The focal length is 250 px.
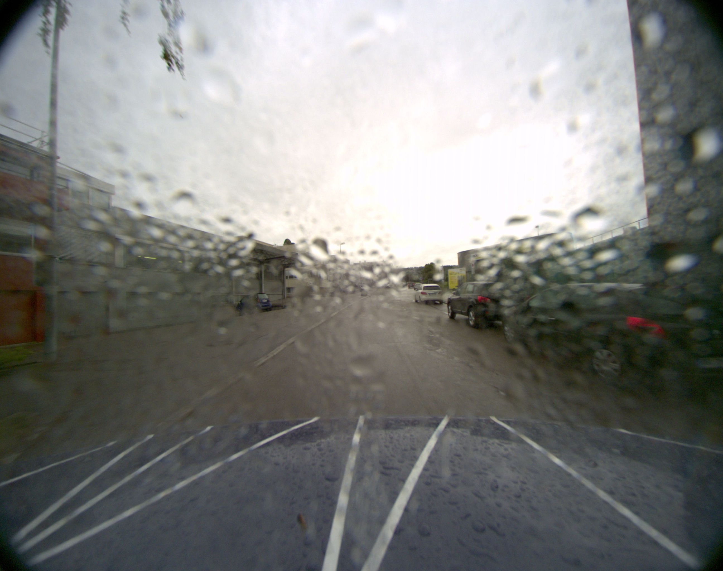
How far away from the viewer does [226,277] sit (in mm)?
24363

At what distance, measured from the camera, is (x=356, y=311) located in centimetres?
1656

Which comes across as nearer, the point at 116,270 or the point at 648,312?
the point at 648,312

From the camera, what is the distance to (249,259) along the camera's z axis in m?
27.7

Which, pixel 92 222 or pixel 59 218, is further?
pixel 92 222

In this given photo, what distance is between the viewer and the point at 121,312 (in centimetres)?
1615

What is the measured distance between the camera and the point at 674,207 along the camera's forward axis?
9.04 m

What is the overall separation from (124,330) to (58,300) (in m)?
3.51

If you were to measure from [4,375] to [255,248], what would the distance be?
2052 cm

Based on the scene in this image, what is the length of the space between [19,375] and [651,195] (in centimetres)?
1878

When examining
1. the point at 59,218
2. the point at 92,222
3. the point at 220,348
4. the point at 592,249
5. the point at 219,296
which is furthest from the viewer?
the point at 219,296

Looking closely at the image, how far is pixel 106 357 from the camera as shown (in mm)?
6332

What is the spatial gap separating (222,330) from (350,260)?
61.3m

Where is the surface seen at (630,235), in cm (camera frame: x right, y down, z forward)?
(1422, -279, 1349)

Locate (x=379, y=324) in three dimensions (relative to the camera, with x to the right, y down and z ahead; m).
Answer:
(0.68, 1.50, 10.62)

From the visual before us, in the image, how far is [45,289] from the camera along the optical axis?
12.5m

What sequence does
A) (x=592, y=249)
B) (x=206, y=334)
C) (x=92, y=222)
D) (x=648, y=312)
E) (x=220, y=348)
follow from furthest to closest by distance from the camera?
(x=592, y=249) > (x=92, y=222) > (x=206, y=334) > (x=220, y=348) > (x=648, y=312)

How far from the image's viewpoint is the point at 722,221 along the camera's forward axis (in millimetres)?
7931

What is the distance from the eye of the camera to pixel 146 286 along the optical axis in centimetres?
1767

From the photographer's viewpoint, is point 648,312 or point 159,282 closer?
point 648,312

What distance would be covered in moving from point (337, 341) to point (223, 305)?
2030 centimetres

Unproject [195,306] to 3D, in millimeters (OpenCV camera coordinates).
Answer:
(-14164, 1555, 21507)

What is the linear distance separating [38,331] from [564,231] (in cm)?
5879
